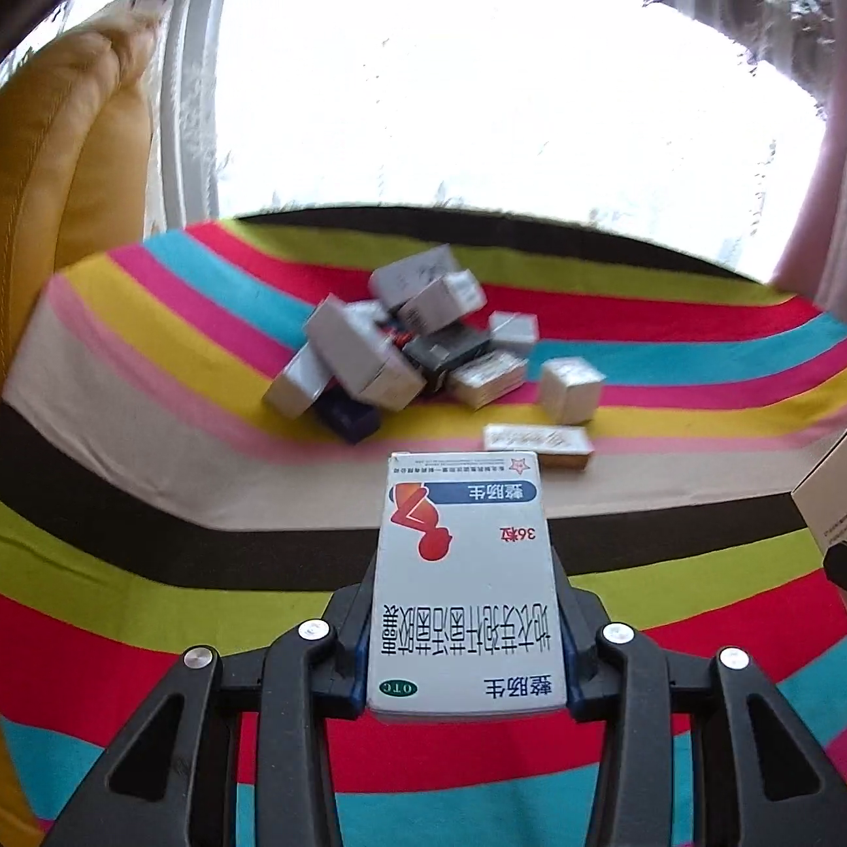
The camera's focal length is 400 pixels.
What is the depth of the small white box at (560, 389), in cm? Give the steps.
Actual size ≈ 5.2 cm
Edges: (539, 388), (600, 393)
Size in pixels = √((600 − 539)² + (393 − 388)²) = 61 px
Distance = focal length × actual size ÷ size in pixels = 400 × 5.2 ÷ 61 = 34.1 cm
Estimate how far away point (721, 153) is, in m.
0.358
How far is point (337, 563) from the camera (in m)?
0.207
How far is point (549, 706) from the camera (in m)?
0.069
